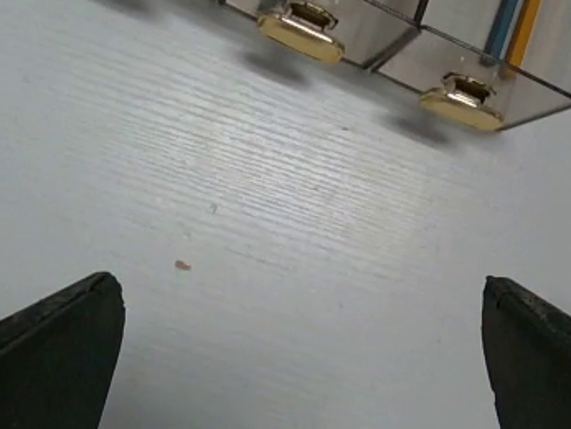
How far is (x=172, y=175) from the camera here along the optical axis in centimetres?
30.1

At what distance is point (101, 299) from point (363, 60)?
208 millimetres

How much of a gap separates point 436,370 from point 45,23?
245 mm

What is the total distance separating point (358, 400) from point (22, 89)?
8.26 inches

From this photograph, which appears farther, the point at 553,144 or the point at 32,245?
the point at 553,144

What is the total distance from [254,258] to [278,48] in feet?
0.333

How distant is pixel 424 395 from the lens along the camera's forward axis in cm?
31.6

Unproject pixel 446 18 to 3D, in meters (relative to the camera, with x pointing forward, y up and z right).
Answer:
(0.332, 0.102, 0.084)

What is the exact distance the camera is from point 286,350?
1.001ft

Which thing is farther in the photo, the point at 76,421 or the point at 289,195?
the point at 289,195

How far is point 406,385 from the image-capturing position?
1.034 feet

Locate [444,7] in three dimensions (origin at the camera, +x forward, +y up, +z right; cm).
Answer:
(33.2, 10.8, 8.3)

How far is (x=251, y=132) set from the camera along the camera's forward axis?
30.9 cm

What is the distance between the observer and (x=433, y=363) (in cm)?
31.8

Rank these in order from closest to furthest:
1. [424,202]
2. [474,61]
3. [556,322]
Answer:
1. [556,322]
2. [474,61]
3. [424,202]

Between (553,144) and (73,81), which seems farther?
(553,144)

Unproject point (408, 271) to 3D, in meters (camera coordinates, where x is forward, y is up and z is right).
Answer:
(0.319, -0.028, 0.061)

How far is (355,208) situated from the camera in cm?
31.6

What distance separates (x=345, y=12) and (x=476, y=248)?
138 mm

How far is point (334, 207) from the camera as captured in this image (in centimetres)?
31.4

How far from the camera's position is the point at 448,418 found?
318 millimetres

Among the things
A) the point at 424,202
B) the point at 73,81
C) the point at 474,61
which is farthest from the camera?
the point at 424,202

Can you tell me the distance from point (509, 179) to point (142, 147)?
18.5 cm
